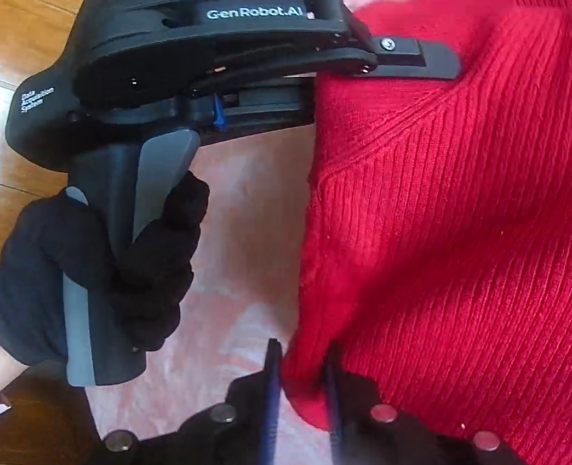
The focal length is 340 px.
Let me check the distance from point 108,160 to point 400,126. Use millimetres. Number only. 113
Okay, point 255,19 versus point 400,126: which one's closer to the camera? point 255,19
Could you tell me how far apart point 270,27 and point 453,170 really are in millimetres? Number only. 89
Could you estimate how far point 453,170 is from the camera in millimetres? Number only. 123
